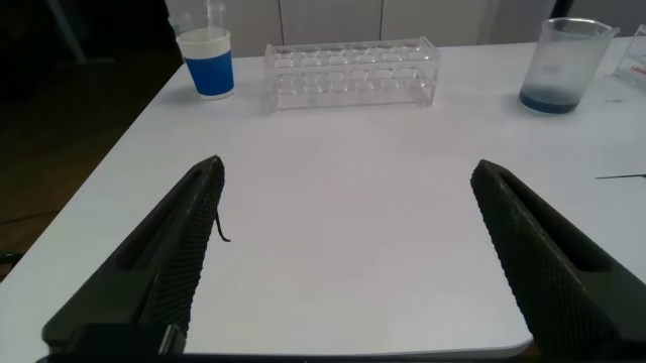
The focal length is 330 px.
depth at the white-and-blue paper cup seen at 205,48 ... 0.461 m
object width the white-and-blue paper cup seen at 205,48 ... 0.063 m
